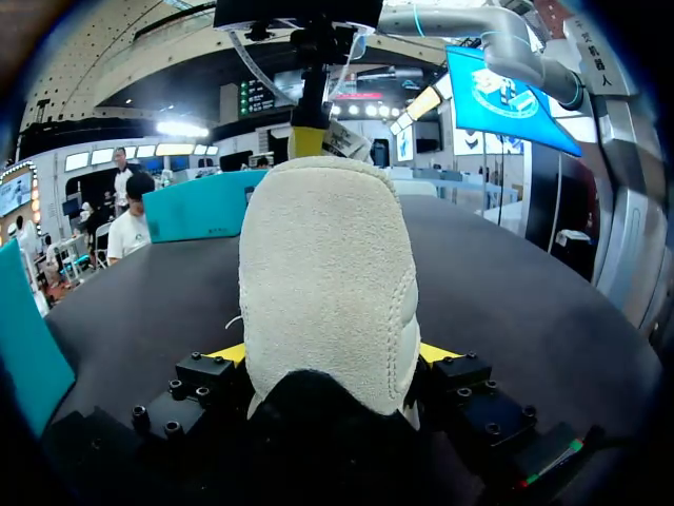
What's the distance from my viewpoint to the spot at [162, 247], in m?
0.417 m

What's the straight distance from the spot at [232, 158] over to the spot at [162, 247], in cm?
591.8 cm

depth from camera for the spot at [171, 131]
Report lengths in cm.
434.1 cm

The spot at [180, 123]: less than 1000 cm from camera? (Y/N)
Y

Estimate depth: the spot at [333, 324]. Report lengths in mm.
66 mm

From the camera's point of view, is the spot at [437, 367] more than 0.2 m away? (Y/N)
N

